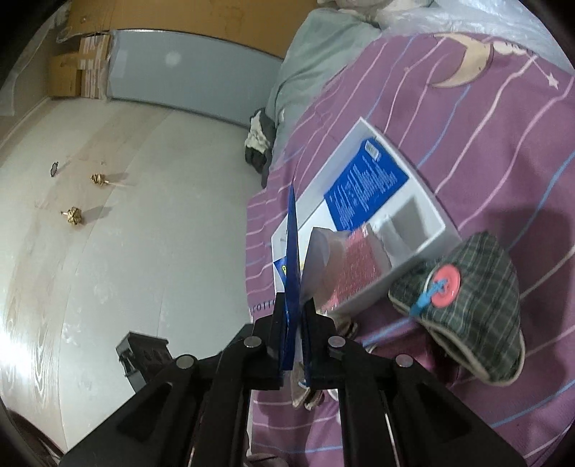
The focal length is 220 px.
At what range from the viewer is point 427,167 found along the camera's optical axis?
18.3cm

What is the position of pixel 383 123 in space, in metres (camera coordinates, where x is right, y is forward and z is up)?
(0.118, 0.240, 0.152)

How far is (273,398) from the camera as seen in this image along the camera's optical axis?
0.886 feet

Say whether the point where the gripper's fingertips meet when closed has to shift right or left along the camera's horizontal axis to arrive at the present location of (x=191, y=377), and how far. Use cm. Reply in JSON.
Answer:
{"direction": "left", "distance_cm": 3.6}

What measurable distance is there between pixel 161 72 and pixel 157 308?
108.0 cm

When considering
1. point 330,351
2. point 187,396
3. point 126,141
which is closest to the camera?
point 187,396

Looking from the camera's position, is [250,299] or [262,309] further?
[250,299]

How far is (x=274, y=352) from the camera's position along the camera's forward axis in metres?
0.079

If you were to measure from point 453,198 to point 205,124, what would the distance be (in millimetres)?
1135

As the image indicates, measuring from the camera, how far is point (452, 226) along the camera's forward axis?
0.469ft

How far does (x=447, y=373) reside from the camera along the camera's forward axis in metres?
0.103

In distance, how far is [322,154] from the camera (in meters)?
0.331

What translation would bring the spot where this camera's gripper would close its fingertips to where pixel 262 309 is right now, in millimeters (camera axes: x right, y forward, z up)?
(-53, 243, -85)

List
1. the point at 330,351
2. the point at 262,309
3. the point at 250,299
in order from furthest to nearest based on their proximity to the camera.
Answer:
the point at 250,299
the point at 262,309
the point at 330,351

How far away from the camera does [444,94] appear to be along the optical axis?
0.476 ft

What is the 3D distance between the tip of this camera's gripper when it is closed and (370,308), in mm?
121

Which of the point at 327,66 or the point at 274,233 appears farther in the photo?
the point at 327,66

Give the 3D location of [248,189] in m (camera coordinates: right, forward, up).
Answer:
(-0.176, 0.859, 0.206)

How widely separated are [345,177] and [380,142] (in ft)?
0.240

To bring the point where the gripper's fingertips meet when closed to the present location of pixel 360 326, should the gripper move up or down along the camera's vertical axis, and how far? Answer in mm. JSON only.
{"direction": "down", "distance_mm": 55}

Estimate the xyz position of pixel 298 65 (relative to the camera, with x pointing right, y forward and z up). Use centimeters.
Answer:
(2.0, 56.2, 58.1)

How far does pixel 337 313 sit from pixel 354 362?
15.6cm

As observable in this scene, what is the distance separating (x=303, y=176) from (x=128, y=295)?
1.720 feet

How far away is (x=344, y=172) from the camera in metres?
0.301

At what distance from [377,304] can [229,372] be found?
17.9cm

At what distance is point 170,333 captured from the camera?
46.5 cm

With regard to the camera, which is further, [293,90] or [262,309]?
[293,90]
